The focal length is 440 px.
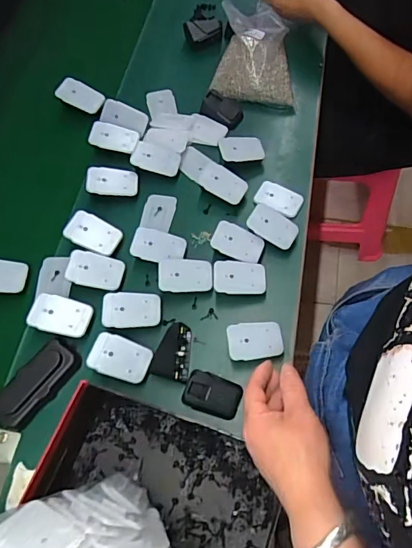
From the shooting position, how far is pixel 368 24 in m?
0.67

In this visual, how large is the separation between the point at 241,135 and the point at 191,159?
0.292 feet

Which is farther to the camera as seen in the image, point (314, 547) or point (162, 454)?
point (162, 454)

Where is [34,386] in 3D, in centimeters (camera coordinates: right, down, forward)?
(-19.9, 13.0, 58.8)

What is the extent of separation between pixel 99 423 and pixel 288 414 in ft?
0.92

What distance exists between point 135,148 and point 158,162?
42mm

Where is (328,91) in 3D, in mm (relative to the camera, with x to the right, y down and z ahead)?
(236, -352, 795)

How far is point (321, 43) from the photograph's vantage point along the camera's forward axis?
2.420 ft

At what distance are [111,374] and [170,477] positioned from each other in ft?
0.44

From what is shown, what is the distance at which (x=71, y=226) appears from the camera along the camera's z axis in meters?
0.64

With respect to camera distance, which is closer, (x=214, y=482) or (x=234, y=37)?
(x=214, y=482)

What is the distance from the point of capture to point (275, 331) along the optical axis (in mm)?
568

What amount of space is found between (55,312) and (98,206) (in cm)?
15.6

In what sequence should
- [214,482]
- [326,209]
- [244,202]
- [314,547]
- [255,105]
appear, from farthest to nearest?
[326,209]
[255,105]
[244,202]
[214,482]
[314,547]

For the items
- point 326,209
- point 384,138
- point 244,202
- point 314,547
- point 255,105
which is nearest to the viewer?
point 314,547

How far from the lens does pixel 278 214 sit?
629 mm

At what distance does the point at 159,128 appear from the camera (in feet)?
2.34

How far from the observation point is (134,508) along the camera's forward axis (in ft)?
1.53

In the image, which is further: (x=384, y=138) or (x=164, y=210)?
(x=384, y=138)

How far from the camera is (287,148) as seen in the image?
695 millimetres

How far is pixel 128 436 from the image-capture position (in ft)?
1.85

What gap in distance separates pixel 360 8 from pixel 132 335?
2.033 feet

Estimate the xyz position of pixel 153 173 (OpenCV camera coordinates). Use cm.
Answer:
(-7.6, -15.5, 68.0)
